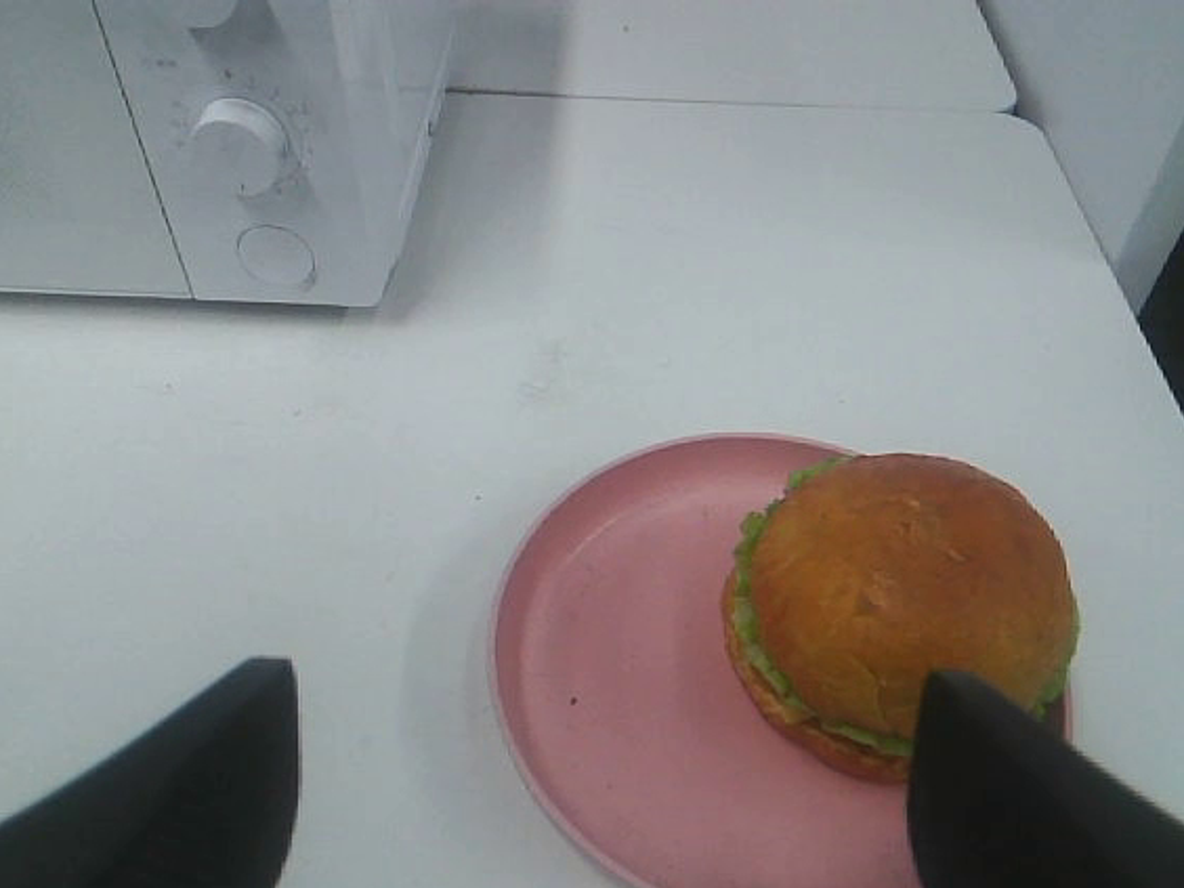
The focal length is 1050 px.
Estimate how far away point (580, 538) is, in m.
0.422
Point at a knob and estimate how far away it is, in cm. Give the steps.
Position in the image: (242, 148)
Edges: (224, 188), (256, 105)
Size in the image = sqrt((256 - 224)^2 + (188 - 105)^2) = 89 px
Real size: about 3.8 cm
Depth = focal length * real size / size in the image = 1050 * 3.8 / 89 = 44.8 cm
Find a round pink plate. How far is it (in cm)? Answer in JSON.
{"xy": [643, 746], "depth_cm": 37.0}
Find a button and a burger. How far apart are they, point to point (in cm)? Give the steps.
Button: at (273, 252), depth: about 49.8 cm
Burger: at (895, 567), depth: about 31.2 cm
Difference across the image: about 27.8 cm
Depth difference = 49.8 - 31.2 = 18.6 cm
Straight-line distance = sqrt(difference across the image^2 + depth difference^2) = sqrt(27.8^2 + 18.6^2) = 33.4 cm
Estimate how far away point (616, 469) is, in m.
0.430
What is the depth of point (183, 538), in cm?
43.9
